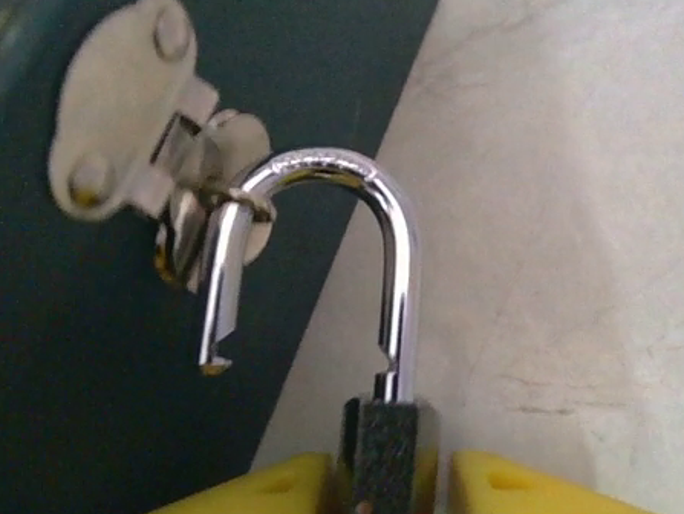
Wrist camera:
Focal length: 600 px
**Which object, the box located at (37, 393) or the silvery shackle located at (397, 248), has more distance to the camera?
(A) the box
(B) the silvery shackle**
(B) the silvery shackle

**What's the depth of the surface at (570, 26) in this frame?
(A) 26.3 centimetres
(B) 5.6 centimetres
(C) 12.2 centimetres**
(C) 12.2 centimetres

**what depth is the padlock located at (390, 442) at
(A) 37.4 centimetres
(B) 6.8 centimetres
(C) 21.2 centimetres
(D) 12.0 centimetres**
(B) 6.8 centimetres

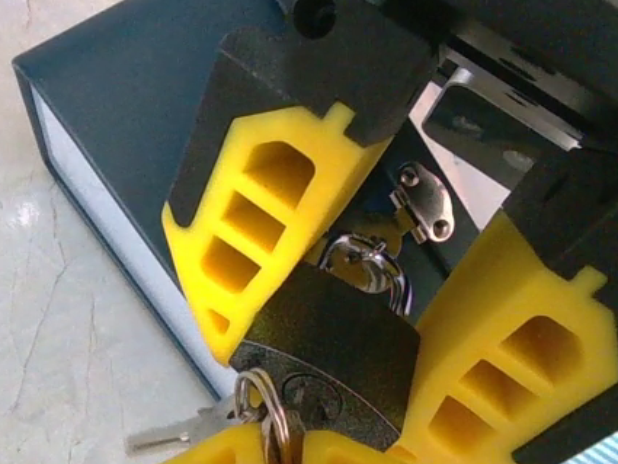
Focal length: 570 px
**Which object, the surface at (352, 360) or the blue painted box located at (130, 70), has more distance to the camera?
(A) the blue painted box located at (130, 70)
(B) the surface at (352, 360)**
(A) the blue painted box located at (130, 70)

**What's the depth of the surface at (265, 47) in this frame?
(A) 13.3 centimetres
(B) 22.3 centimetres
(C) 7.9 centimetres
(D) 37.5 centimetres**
(C) 7.9 centimetres

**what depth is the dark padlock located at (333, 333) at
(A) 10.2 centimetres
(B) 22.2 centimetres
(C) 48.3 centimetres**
(A) 10.2 centimetres

